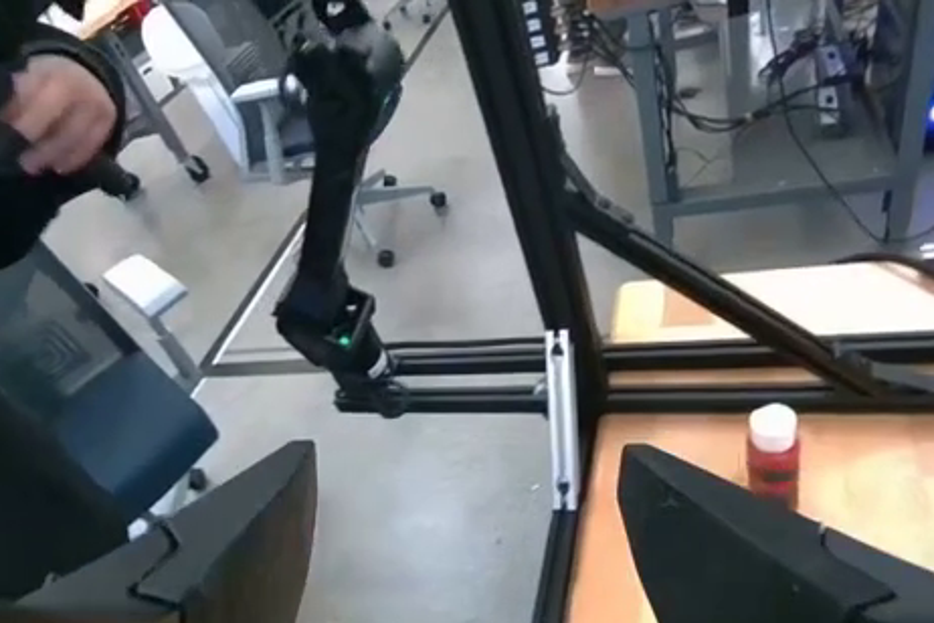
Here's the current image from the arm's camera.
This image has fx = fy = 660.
Input: With 400 millimetres more along my pointing direction, would I still be short of the small red bottle? (yes/no)
Output: no
Input: Which way should I jog the tool to line it up with the small red bottle, left or right?
Output: right
